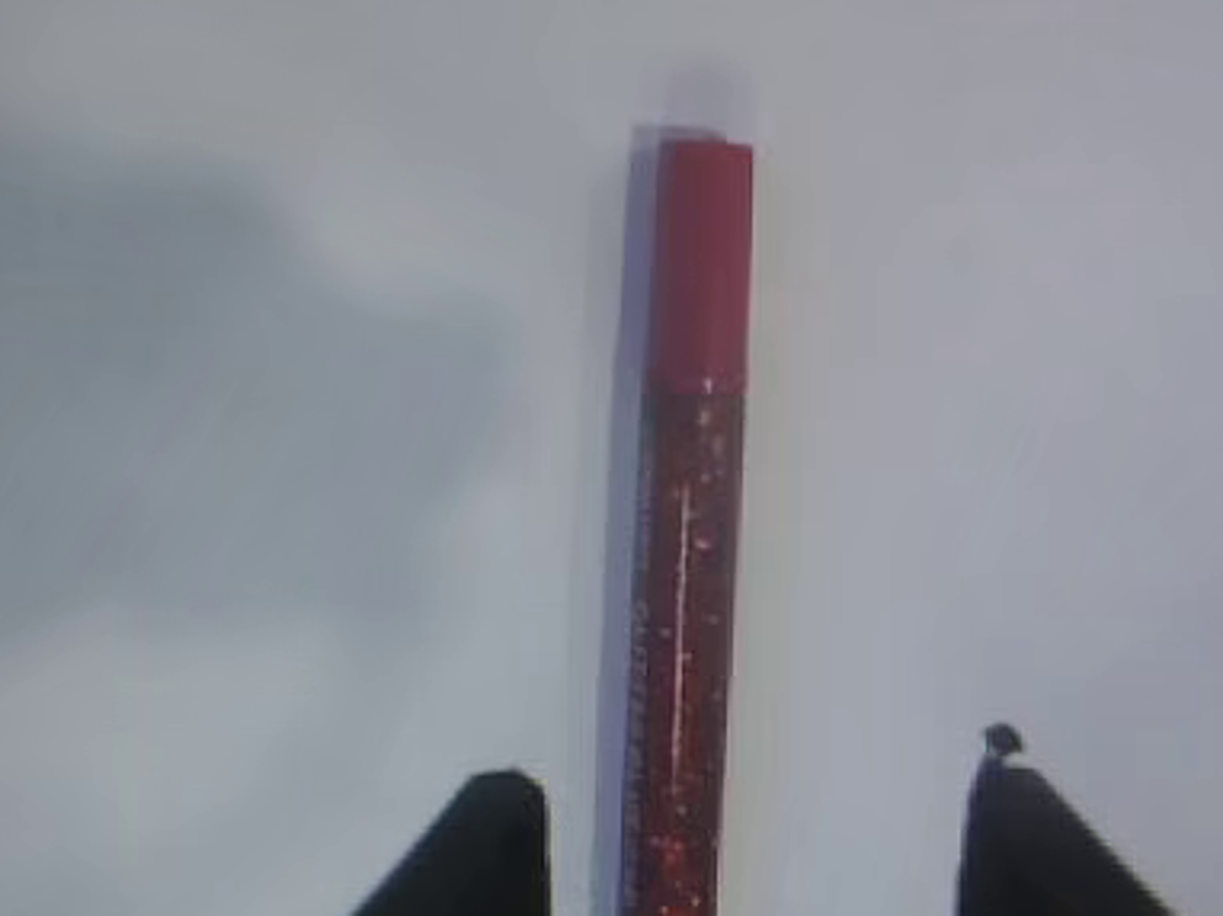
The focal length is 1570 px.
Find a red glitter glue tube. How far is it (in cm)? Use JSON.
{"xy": [680, 674], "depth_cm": 21.5}
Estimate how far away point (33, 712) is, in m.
0.206
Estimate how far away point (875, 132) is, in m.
0.210
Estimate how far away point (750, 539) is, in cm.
22.1
